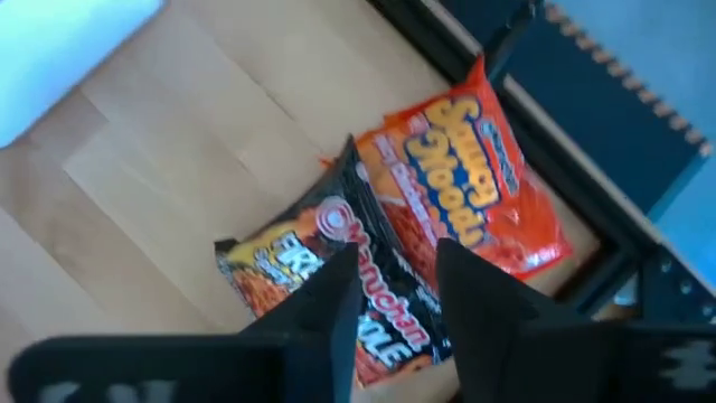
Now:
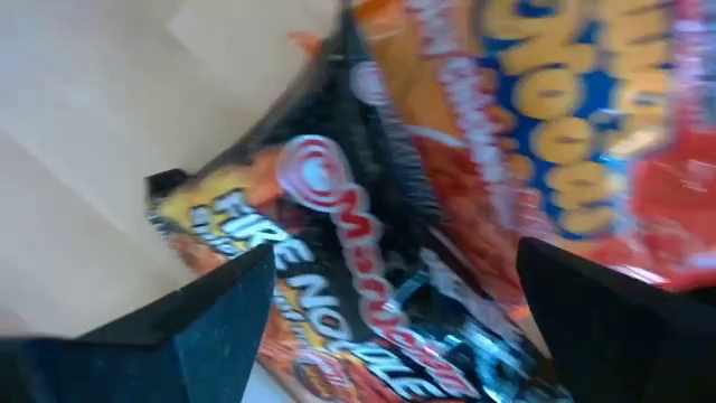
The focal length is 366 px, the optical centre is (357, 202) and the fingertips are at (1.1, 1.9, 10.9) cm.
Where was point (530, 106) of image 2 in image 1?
[434, 183]
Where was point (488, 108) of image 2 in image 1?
[415, 185]
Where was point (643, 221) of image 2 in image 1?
[497, 238]
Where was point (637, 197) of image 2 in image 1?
[490, 225]
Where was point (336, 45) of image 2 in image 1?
[349, 157]
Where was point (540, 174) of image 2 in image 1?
[444, 215]
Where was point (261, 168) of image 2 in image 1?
[305, 218]
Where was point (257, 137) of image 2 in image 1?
[301, 203]
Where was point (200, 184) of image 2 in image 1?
[260, 234]
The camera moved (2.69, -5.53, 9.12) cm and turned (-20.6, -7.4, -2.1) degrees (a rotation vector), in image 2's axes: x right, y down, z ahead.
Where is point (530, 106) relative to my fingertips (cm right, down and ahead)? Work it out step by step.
Match in image 1: (434, 183)
Lens distortion: small
With the camera's turn undone = (434, 183) rotated by (20.6, 7.4, 2.1) degrees = (498, 43)
Parallax in y = 43 − 106 = -63 px
Pixels from centre = 43 − 202 = -159 px
Depth = (focal length × move down − pixels from centre × move ahead) / parallax = (366 × (-5.53) − (-159) × 9.12) / (-63) = (-2023.98 − (-1450.08)) / (-63) = -573.9 / (-63) = 9.1 cm
Right of the camera = (x − centre x) × depth / focal length = (530 − 357) × 9.1 / 366 = 4.3 cm
Down from the camera = (y − centre y) × depth / focal length = (106 − 202) × 9.1 / 366 = -2.4 cm
From the fingertips = (right, down, depth) − fingertips = (4.3, -2.4, 9.1) − (1.1, 1.9, 10.9) = (3.2, -4.3, -1.8) cm
Between the fingers? no
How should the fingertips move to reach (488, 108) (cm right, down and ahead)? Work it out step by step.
Match in image 1: (415, 185)
Lens distortion: small
With the camera's turn undone = (415, 185) rotated by (20.6, 7.4, 2.1) degrees = (476, 45)
Parallax in y = 45 − 108 = -63 px
Pixels from centre = 45 − 202 = -157 px
Depth = (focal length × move down − pixels from centre × move ahead) / parallax = (366 × (-5.53) − (-157) × 9.12) / (-63) = (-2023.98 − (-1431.84)) / (-63) = -592.14 / (-63) = 9.4 cm
Right of the camera = (x − centre x) × depth / focal length = (488 − 357) × 9.4 / 366 = 3.4 cm
Down from the camera = (y − centre y) × depth / focal length = (108 − 202) × 9.4 / 366 = -2.4 cm
From the fingertips = (right, down, depth) − fingertips = (3.4, -2.4, 9.4) − (1.1, 1.9, 10.9) = (2.3, -4.3, -1.5) cm
Between the fingers? no
